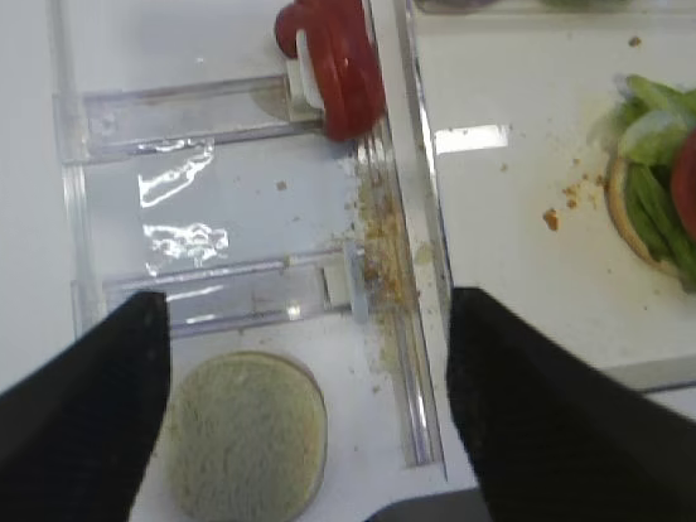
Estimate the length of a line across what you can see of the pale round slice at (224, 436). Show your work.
Real span ~ 8.1 cm
Edges: (169, 436), (327, 436)
Span in pixels = 327 - 169 = 158 px
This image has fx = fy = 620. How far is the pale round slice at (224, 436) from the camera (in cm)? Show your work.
Distance = focal length * real span / span in pixels = 620 * 8.1 / 158 = 31.8 cm
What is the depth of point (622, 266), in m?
0.350
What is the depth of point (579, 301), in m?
0.347
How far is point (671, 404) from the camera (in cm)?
34.4
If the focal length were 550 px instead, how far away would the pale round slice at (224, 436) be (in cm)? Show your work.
Distance = focal length * real span / span in pixels = 550 * 8.1 / 158 = 28.2 cm
